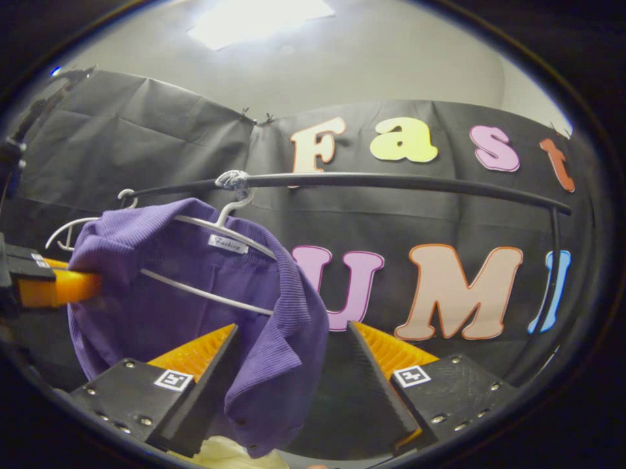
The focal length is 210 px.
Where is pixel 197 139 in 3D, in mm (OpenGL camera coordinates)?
(-501, 489, -731)

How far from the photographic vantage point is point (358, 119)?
75.4 cm

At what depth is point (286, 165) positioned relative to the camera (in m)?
0.84

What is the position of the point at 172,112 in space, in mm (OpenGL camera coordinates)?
(-616, 649, -625)

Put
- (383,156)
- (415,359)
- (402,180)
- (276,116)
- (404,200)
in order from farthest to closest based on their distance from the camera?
(276,116)
(383,156)
(404,200)
(402,180)
(415,359)

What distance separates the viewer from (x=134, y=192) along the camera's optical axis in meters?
0.35

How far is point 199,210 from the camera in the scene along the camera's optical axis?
22.7cm

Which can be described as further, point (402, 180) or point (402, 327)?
point (402, 327)

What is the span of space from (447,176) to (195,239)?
0.67 m

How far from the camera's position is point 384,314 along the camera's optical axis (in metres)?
0.51

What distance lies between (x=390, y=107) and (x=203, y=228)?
36.32 inches

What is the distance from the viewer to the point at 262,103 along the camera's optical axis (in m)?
1.01

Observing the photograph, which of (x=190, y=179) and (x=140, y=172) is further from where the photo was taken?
(x=190, y=179)

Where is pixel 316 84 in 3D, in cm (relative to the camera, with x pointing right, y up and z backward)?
(4.8, 92.7, -85.0)

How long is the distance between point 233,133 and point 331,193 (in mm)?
674

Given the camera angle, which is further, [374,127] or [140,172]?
[374,127]

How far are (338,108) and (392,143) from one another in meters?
0.40

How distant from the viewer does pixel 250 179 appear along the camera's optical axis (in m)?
0.26

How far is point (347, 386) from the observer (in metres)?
0.48

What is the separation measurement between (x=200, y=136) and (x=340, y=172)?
85.9 centimetres

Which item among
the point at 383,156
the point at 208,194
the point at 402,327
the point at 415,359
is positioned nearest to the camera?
the point at 415,359

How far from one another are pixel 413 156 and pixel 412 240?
1.077 feet

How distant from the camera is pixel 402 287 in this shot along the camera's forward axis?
50.0cm
